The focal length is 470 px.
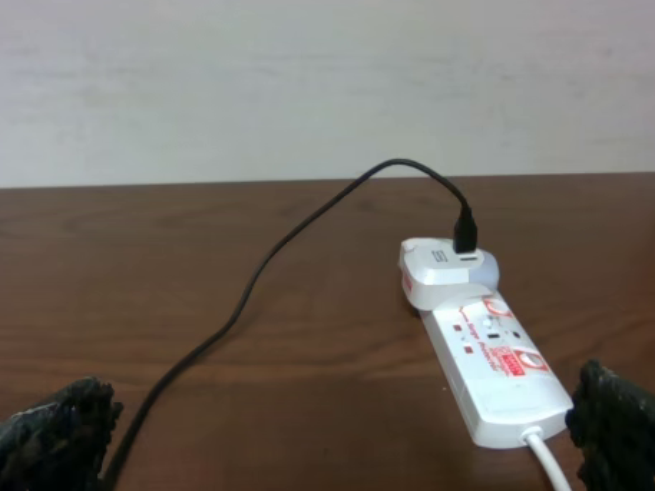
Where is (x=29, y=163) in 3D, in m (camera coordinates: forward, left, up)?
(0.578, 0.373, 0.102)

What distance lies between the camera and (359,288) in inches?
16.45

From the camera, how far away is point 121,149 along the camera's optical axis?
0.581m

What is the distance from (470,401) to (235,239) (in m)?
0.296

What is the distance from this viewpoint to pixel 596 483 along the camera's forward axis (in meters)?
0.085

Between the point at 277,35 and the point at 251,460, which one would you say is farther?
the point at 277,35

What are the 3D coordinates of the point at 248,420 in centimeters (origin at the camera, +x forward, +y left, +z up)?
(29.4, 5.0, -11.1)

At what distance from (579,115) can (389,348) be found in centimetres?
46.6

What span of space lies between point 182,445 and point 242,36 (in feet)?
1.434

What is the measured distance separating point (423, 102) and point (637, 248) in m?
0.292

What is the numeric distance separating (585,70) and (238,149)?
452 millimetres

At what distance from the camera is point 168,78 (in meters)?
0.542

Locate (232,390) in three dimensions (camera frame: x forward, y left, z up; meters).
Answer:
(0.315, 0.064, -0.098)

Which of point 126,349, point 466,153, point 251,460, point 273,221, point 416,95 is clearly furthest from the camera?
point 466,153

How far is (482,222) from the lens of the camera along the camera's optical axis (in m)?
0.526

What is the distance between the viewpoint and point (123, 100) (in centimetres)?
55.1

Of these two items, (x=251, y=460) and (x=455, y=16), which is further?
(x=455, y=16)

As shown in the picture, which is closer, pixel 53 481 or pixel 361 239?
pixel 53 481

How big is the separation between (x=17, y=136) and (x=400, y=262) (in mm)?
486

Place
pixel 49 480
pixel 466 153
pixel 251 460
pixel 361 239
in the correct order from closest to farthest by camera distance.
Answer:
pixel 49 480 → pixel 251 460 → pixel 361 239 → pixel 466 153

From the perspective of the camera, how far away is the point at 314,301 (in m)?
0.401

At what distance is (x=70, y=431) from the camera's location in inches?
3.07

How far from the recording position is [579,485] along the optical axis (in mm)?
256
